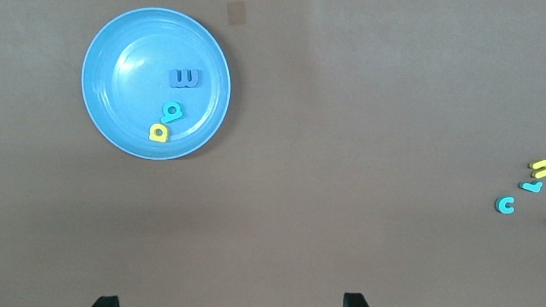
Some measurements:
(1) the blue plate seen at [155, 69] broader than 41 centimeters
Solution: no
(2) Quick one: depth of the blue plate seen at [155, 69]? In cm, please. Number only.
Solution: 51.3
